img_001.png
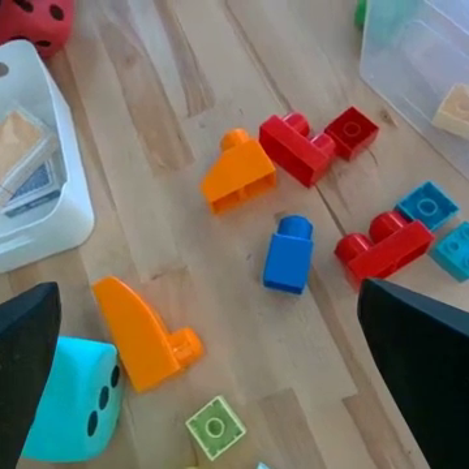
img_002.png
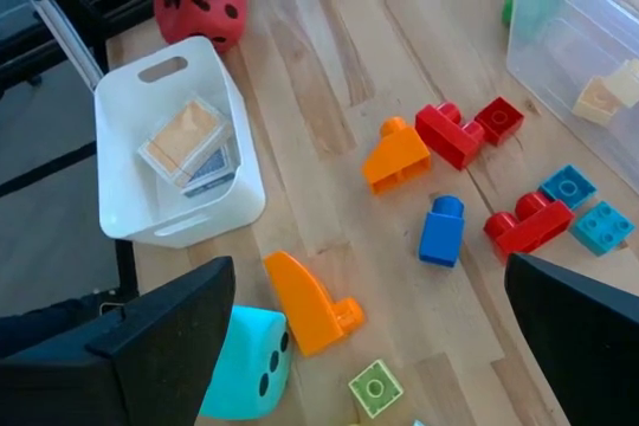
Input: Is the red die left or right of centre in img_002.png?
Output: left
